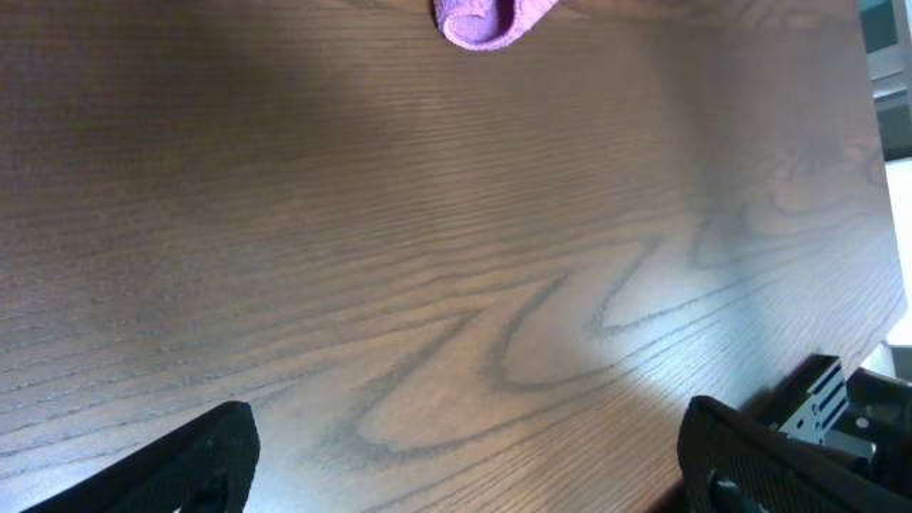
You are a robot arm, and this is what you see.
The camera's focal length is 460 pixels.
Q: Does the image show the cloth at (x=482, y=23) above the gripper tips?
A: Yes
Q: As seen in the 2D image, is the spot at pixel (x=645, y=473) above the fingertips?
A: No
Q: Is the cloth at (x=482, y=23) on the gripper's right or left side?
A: Right
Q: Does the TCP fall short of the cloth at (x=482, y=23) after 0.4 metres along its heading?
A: No
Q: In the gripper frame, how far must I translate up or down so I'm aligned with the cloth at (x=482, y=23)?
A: 0.077 metres up
